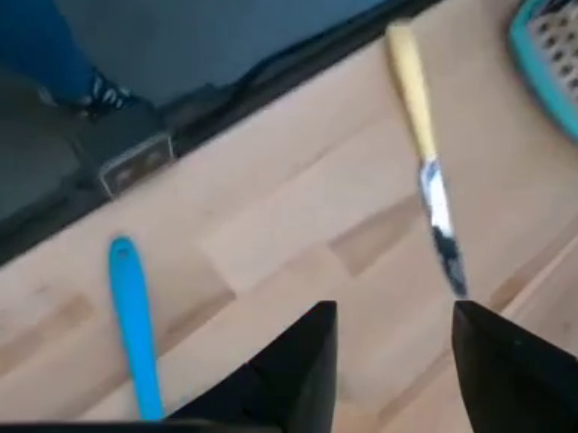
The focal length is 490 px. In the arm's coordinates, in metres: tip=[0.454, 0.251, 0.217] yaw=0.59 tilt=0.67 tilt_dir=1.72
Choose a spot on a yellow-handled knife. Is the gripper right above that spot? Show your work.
Yellow-handled knife: at (425, 161)
Where the gripper would land: (264, 338)
Error right in the image ~ 0.112 m
Error up in the image ~ 0.132 m
Image right, in the arm's axes = (cos(yaw), sin(yaw)) = (cos(0.59), sin(0.59)) = (0.831, 0.556)
Image up, in the arm's axes = (-sin(yaw), cos(yaw)) = (-0.556, 0.831)
Move = error right * image right + error up * image up = 0.112 * (0.831, 0.556) + 0.132 * (-0.556, 0.831) = (0.020, 0.172) m
Target = tip + move = (0.454, 0.251) + (0.020, 0.172) = (0.474, 0.423) m
Distance to move = sqrt(0.020**2 + 0.172**2) = 0.173 m
Lined up (within 0.02 m)? 0.173 >= 0.02, so no
